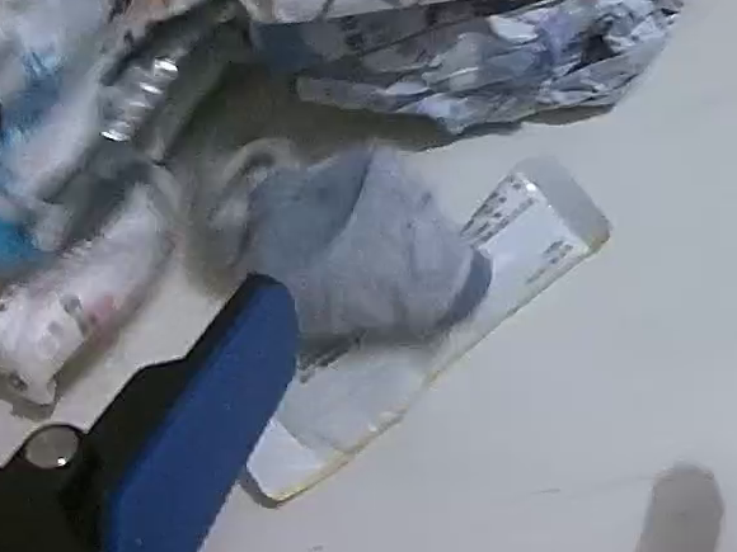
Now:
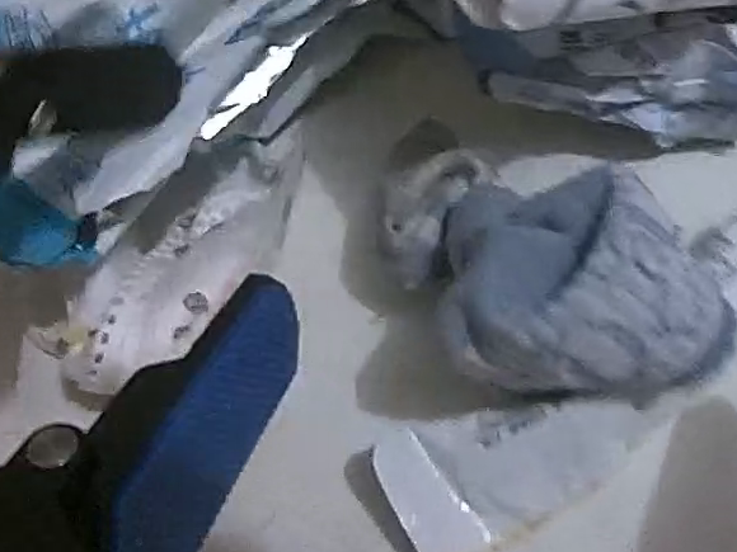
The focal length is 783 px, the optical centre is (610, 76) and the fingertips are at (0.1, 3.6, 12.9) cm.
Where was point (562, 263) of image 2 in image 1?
[329, 226]
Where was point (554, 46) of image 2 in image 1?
[340, 46]
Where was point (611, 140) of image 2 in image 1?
[410, 131]
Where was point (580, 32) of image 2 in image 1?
[359, 32]
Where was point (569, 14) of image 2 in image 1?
[330, 8]
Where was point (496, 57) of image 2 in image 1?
[295, 61]
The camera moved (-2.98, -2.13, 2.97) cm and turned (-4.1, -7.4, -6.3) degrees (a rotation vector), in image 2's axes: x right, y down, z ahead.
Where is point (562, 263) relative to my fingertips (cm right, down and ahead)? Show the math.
In image 1: (329, 226)
Lens distortion: large, but it mostly cancels out here
Corrected for the turn = (329, 226) rotated by (4.1, 7.4, 6.3) degrees = (430, 139)
Shift in x = 430 - 562 = -132 px
Pixels from centre = 430 - 610 = -180 px
Depth = (focal length * move right - pixels from centre * move ahead) / shift = (783 * (-2.98) - (-180) * 2.97) / (-132) = (-2333.34 - (-534.6)) / (-132) = -1798.74 / (-132) = 13.6 cm
Right of the camera = (x - centre x) * depth / focal length = (562 - 610) * 13.6 / 783 = -0.8 cm
Down from the camera = (y - centre y) * depth / focal length = (263 - 76) * 13.6 / 783 = 3.2 cm
Offset = (right, down, depth) - fingertips = (-0.8, 3.2, 13.6) - (0.1, 3.6, 12.9) = (-0.9, -0.4, 0.7) cm
Between the fingers? maybe
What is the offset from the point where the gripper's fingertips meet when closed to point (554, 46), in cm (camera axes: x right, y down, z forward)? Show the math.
In image 1: (340, 46)
Lens distortion: too large to triangulate
Estimated depth: about 17.4 cm
Right of the camera = (x - centre x) * depth / focal length = (554 - 610) * 17.4 / 783 = -1.2 cm
Down from the camera = (y - centre y) * depth / focal length = (46 - 76) * 17.4 / 783 = -0.7 cm
Offset = (right, down, depth) - fingertips = (-1.2, -0.7, 17.4) - (0.1, 3.6, 12.9) = (-1.3, -4.3, 4.5) cm
Between the fingers? no
